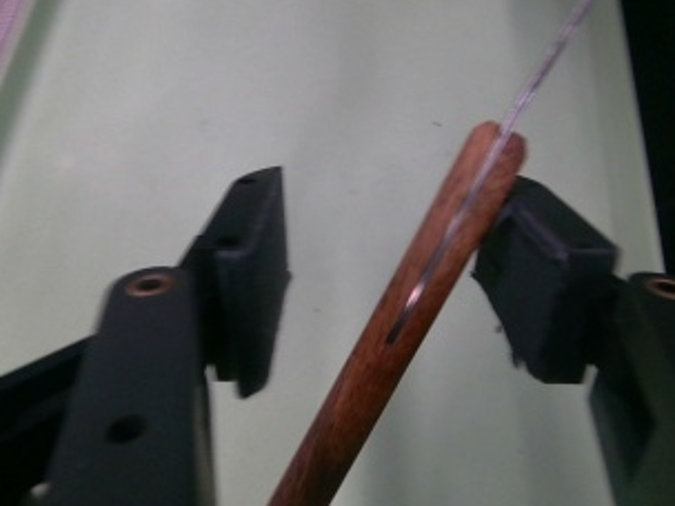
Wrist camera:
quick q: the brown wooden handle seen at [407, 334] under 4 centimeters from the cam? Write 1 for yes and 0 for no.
0
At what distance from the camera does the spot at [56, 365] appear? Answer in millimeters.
75 millimeters
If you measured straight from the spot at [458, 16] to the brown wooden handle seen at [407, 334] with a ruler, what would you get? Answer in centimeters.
18.7 centimeters
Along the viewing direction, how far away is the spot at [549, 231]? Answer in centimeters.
8.0 centimeters
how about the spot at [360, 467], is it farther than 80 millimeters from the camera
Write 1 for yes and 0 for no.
1
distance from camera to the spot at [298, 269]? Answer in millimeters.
182 millimeters
